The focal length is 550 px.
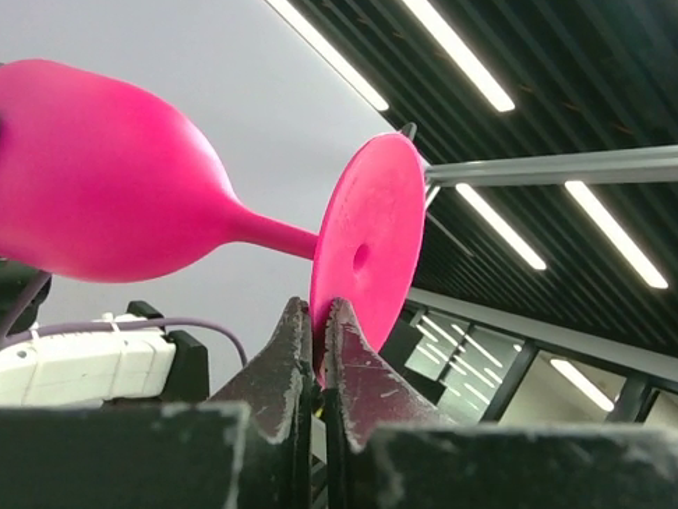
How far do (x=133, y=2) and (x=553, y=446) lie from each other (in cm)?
90.0

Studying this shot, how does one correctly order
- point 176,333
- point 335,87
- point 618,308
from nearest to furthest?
point 176,333
point 335,87
point 618,308

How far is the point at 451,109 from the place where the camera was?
9.739ft

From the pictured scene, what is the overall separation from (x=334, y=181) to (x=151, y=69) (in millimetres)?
354

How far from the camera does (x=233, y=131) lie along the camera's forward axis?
2.862 ft

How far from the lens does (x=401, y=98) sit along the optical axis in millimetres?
3183

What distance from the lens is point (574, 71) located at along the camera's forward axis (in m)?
2.262

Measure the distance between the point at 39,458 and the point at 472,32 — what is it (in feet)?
8.619

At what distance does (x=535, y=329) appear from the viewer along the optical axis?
4.658 meters

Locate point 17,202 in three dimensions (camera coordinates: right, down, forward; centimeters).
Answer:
(-11.5, -1.8, 18.9)

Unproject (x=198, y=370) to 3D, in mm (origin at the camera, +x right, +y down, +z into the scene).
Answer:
(-128, 105, 495)

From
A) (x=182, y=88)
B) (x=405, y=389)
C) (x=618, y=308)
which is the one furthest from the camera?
(x=618, y=308)

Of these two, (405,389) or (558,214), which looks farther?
(558,214)

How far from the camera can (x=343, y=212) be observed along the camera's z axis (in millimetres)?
133

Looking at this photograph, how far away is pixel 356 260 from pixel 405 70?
2.961m

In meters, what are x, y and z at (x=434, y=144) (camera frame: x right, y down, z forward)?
(0.590, -0.684, 3.385)

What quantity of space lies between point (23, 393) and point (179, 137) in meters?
0.282

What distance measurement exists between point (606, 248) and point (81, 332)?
10.933ft

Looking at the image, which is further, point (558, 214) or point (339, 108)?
point (558, 214)

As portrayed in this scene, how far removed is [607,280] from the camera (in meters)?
3.568

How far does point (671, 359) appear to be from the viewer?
3.832 m

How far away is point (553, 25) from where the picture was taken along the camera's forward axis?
2012 mm

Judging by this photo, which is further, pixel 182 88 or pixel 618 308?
pixel 618 308
